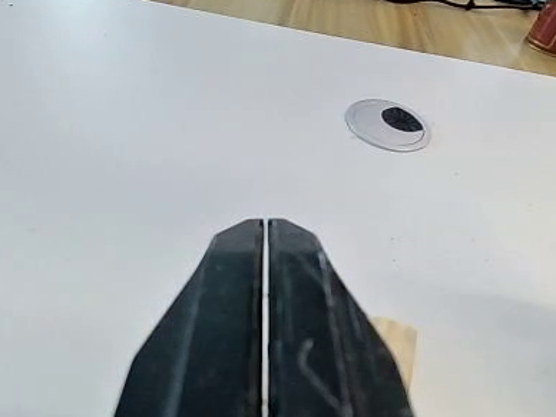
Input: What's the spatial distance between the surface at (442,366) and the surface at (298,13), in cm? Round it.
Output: 39
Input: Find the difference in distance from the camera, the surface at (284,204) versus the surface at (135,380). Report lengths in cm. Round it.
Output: 18
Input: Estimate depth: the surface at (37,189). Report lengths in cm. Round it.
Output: 22
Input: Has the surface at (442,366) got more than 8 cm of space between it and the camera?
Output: Yes
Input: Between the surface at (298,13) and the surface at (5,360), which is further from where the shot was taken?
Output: surface at (298,13)
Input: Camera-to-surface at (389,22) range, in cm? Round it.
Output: 48
